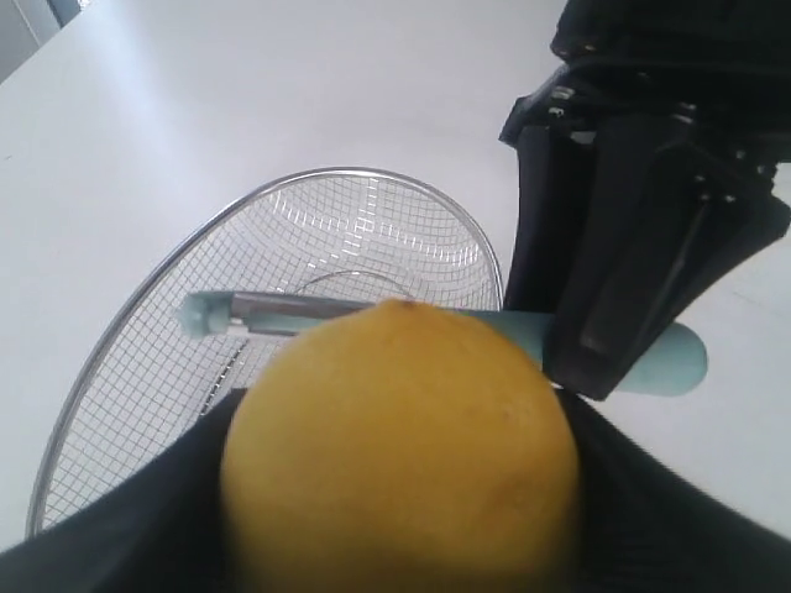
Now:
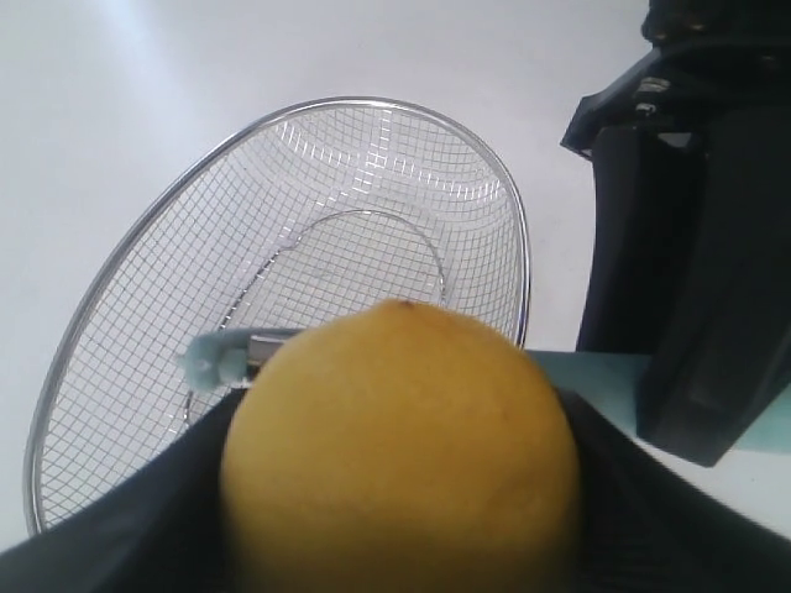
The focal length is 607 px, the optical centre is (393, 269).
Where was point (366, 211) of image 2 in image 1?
[355, 272]
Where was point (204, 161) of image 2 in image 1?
[203, 229]
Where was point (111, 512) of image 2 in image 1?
on the gripper
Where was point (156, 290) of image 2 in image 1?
[155, 352]
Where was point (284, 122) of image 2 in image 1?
[278, 192]
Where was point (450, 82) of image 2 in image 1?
[435, 148]
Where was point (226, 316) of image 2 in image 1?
[221, 376]
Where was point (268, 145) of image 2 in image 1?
[263, 212]
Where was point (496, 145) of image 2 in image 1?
[478, 207]
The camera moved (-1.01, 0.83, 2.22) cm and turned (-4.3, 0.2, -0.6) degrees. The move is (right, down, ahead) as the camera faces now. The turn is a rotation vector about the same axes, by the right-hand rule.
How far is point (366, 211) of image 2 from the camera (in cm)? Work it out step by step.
In image 1: (355, 272)
Lens distortion: small
Corrected for the turn = (355, 272) rotated by (4.3, -0.2, 0.6) degrees = (353, 226)
Shift in y = 226 - 211 = 15 px
Pixels from centre = 226 - 269 = -43 px
Depth = (focal length * move down - pixels from centre * move ahead) / shift = (607 * 0.83 - (-43) * 2.22) / 15 = (503.81 - (-95.46)) / 15 = 599.27 / 15 = 40.0 cm
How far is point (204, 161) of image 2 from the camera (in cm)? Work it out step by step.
In image 1: (203, 229)
Lens distortion: small
Corrected for the turn = (203, 229) rotated by (4.3, -0.2, 0.6) degrees = (200, 181)
Shift in y = 181 - 161 = 20 px
Pixels from centre = 181 - 269 = -88 px
Depth = (focal length * move down - pixels from centre * move ahead) / shift = (607 * 0.83 - (-88) * 2.22) / 20 = (503.81 - (-195.36)) / 20 = 699.17 / 20 = 35.0 cm
